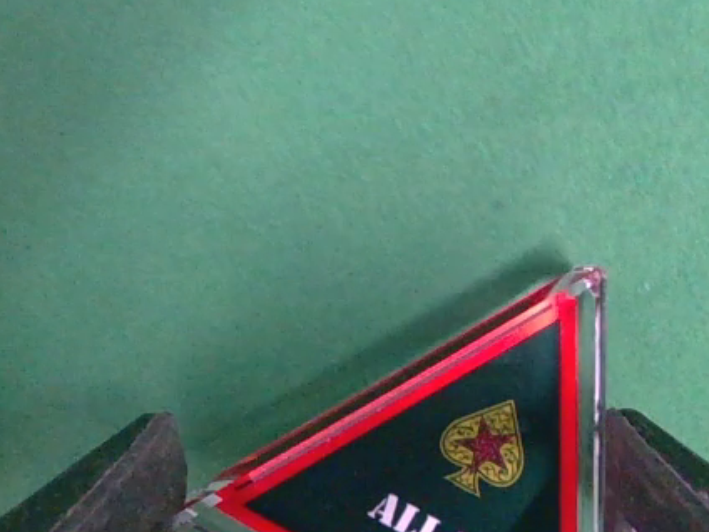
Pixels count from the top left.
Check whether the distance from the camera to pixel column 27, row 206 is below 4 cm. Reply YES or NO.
NO
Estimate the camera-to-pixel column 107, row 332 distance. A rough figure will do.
From the viewpoint of this photo, pixel column 107, row 332 is 10 cm away.
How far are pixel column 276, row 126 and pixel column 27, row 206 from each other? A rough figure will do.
Pixel column 27, row 206 lies at a distance from pixel column 276, row 126 of about 4 cm.
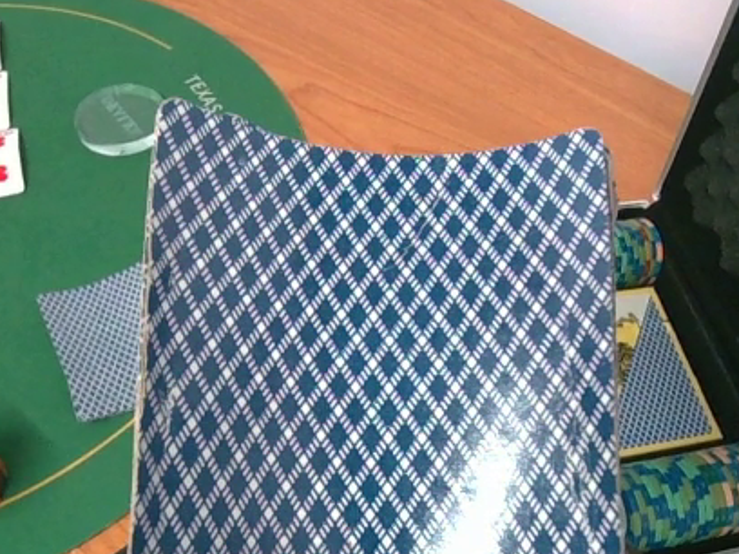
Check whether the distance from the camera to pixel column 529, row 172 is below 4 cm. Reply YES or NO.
NO
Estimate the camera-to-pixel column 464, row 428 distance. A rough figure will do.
From the viewpoint of this photo, pixel column 464, row 428 is 8 cm away.
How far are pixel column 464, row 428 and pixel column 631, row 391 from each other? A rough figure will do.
Pixel column 631, row 391 lies at a distance from pixel column 464, row 428 of about 30 cm.
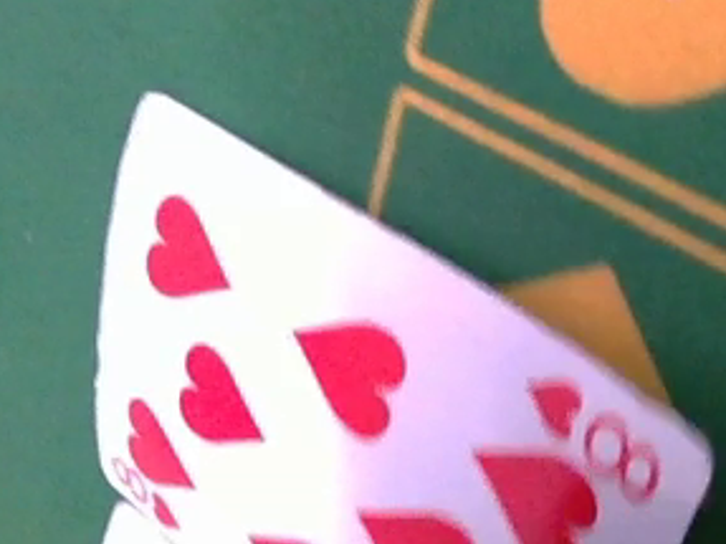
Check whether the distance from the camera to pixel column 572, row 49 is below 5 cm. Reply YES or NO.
NO
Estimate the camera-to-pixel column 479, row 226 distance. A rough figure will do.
From the viewpoint of this photo, pixel column 479, row 226 is 10 cm away.
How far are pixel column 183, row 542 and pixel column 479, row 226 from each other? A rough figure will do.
Pixel column 479, row 226 lies at a distance from pixel column 183, row 542 of about 7 cm.
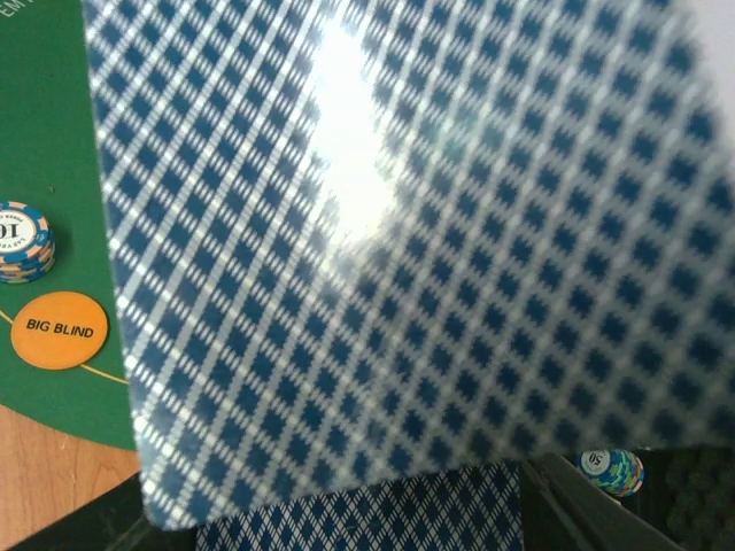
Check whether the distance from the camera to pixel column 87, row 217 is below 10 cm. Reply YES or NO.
NO
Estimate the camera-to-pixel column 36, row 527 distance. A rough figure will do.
From the viewpoint of this photo, pixel column 36, row 527 is 24 cm away.
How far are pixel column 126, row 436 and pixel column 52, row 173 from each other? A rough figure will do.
Pixel column 52, row 173 lies at a distance from pixel column 126, row 436 of about 19 cm.
